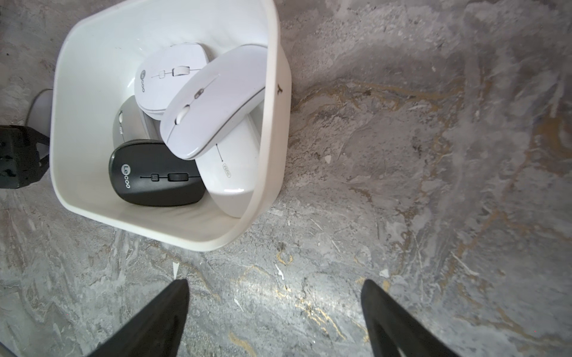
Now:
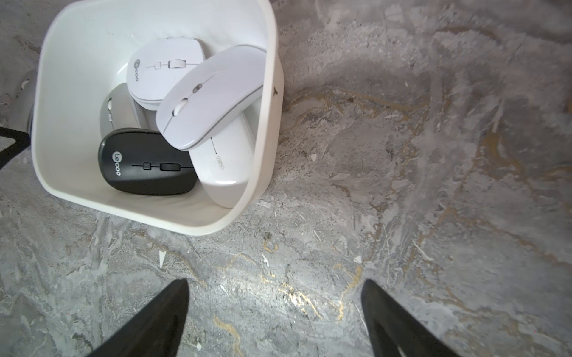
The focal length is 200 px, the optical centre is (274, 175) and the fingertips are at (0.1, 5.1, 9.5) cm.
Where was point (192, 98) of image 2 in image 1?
[193, 104]
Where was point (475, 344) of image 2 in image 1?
out of view
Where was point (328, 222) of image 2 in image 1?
[347, 231]
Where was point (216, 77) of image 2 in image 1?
[217, 80]
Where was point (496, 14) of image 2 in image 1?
out of view
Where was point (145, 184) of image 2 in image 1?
[155, 196]
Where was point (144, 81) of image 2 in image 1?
[150, 92]
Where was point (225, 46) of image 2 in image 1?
[228, 47]
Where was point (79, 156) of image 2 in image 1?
[94, 169]
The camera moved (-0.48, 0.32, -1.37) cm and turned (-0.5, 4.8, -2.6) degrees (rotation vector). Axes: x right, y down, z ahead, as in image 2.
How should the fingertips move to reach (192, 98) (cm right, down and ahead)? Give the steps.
In image 1: (193, 104)
Lens distortion: small
With the camera's turn undone = (193, 104) rotated by (0.5, -4.8, 2.6) degrees = (176, 95)
Shift in x = 176 − 192 = -16 px
Pixels from centre = 176 − 274 = -98 px
Depth = (focal length × move right − pixels from centre × move ahead) / shift = (200 × (-0.48) − (-98) × (-1.37)) / (-16) = (-96 − 134.26) / (-16) = -230.26 / (-16) = 14.4 cm
Right of the camera ≈ -5.9 cm
Down from the camera ≈ -5.2 cm
Offset = (right, down, depth) − fingertips = (-5.9, -5.2, 14.4) − (0.1, 5.1, 9.5) = (-6.0, -10.3, 4.9) cm
Between the fingers? no
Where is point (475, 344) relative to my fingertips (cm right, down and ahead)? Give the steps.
In image 1: out of view, so can't triangulate
Estimated depth ≈ 13.9 cm
Right of the camera ≈ 14.0 cm
Down from the camera ≈ 10.9 cm
Offset = (right, down, depth) − fingertips = (14.0, 10.9, 13.9) − (0.1, 5.1, 9.5) = (13.9, 5.8, 4.4) cm
Between the fingers? no
